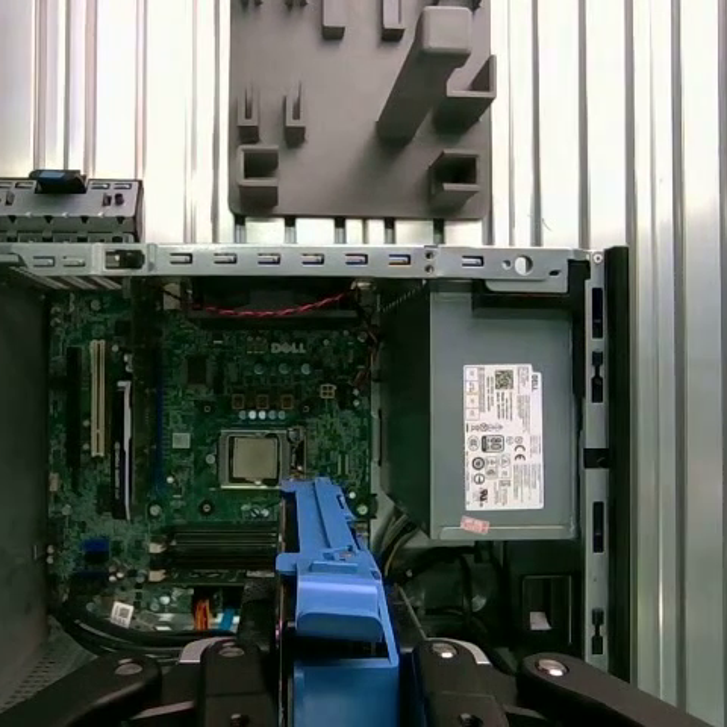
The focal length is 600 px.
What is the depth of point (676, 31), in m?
0.491
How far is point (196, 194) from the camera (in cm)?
47.2
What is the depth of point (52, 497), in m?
0.444
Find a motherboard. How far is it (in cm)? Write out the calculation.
Position in the image: (185, 415)
Opposite edges: (50, 457), (370, 457)
Size in pixels = 370 - 50 = 320 px
Real size ≈ 24.0 cm
Depth = focal length · real size / size in pixels = 600 · 24.0 / 320 = 45.0 cm
